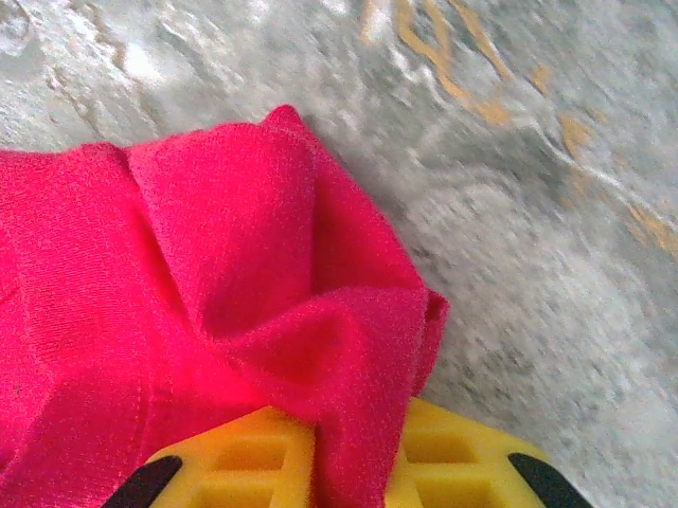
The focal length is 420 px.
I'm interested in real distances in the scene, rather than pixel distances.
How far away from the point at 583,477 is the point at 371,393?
2.25 inches

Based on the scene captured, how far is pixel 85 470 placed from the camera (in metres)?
0.105

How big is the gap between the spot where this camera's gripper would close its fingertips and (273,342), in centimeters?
2.7

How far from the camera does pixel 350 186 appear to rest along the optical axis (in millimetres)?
90

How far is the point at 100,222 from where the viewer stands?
0.329 feet

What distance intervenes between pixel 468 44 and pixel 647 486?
0.097 meters

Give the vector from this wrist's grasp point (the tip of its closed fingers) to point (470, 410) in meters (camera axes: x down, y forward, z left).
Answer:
(0.000, 0.000, -0.029)

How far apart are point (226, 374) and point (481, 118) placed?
78mm

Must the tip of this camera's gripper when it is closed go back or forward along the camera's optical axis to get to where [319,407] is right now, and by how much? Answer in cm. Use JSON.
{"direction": "back", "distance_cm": 2.0}

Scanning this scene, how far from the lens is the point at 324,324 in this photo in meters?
0.076

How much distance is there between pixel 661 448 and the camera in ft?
0.269

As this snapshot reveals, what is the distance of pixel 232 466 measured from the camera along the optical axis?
0.233ft

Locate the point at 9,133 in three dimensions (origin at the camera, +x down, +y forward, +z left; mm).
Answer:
(-38, 127, 103)

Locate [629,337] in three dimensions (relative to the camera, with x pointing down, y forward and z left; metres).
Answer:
(0.016, 0.081, -0.057)

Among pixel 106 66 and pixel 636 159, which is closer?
pixel 636 159

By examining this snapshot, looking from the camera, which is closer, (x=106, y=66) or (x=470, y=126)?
(x=470, y=126)

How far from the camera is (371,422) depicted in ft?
0.216

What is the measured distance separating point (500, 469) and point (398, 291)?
1.38 inches

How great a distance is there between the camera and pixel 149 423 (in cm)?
10.3

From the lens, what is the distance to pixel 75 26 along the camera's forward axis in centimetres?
11.4

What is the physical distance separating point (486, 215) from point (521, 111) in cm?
2.2

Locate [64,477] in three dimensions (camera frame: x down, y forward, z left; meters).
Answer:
(0.058, 0.105, 0.071)

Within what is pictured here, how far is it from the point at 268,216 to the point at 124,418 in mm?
68

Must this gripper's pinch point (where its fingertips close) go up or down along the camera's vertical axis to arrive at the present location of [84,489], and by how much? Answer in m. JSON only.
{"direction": "down", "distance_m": 0.025}
